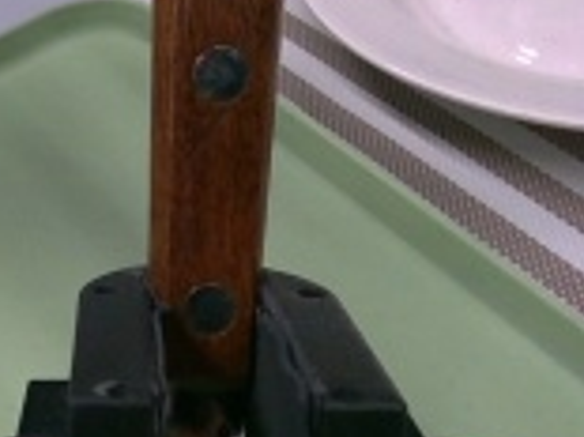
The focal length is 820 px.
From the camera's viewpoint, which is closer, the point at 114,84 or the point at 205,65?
the point at 205,65

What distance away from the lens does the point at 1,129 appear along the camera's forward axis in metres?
0.294

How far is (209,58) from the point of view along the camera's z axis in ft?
0.252

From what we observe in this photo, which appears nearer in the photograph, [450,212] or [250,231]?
[250,231]

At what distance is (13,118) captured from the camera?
0.979 ft

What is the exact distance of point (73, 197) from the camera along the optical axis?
0.267m

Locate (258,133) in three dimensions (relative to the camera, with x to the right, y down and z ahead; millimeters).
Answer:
(-4, -8, 81)

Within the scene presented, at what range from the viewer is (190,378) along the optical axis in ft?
0.300

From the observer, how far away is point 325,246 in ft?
0.812

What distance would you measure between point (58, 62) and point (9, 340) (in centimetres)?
13.5

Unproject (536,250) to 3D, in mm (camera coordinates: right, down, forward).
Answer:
(67, 9, 248)

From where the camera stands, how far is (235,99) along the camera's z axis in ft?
0.258

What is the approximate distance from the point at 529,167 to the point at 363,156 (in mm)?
49

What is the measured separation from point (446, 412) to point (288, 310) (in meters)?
0.130

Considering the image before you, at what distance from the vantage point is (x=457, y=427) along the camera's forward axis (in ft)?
0.678

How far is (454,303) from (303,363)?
0.158m

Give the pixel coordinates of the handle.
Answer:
(220, 16)
